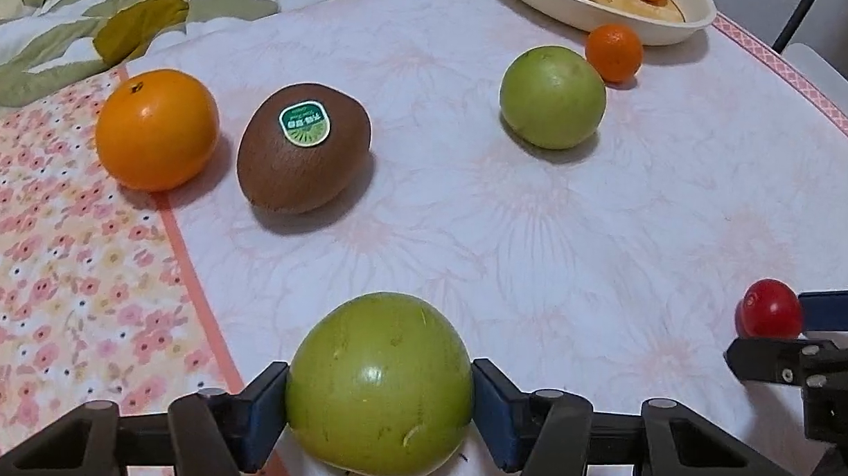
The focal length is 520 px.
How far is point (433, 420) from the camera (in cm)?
12.4
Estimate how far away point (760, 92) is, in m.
0.31
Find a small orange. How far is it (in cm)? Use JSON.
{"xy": [157, 124], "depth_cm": 19.5}
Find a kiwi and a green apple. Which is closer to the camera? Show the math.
Kiwi: pixel (307, 140), depth: about 19.1 cm
Green apple: pixel (380, 378), depth: about 12.4 cm
Depths: 12.4 < 19.1
Closer to the camera: green apple
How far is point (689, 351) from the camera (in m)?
0.18
